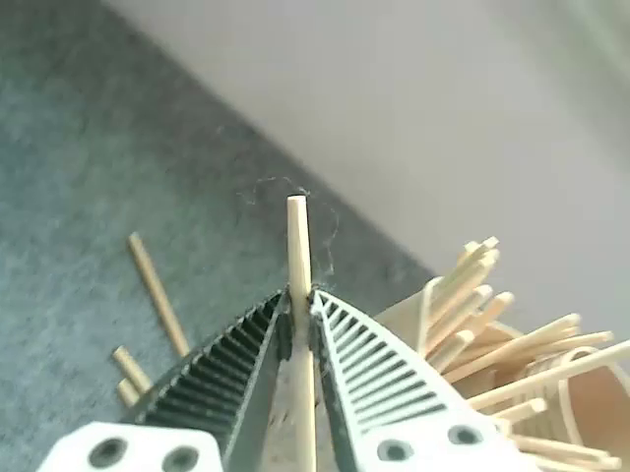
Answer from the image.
camera distance: the spot at pixel column 403, row 109 less than the spot at pixel column 623, row 446? Answer: no
What's the camera depth reading for the spot at pixel column 586, row 270? Answer: 44.1 centimeters
Which is farther away in this picture, the spot at pixel column 581, row 50 or the spot at pixel column 448, row 119? Answer: the spot at pixel column 448, row 119
Compute the depth of the spot at pixel column 492, row 161 in camera coordinates. Answer: 38.9 centimeters
Along the viewing direction, how far away is the spot at pixel column 628, row 276? Answer: 43.1 centimeters
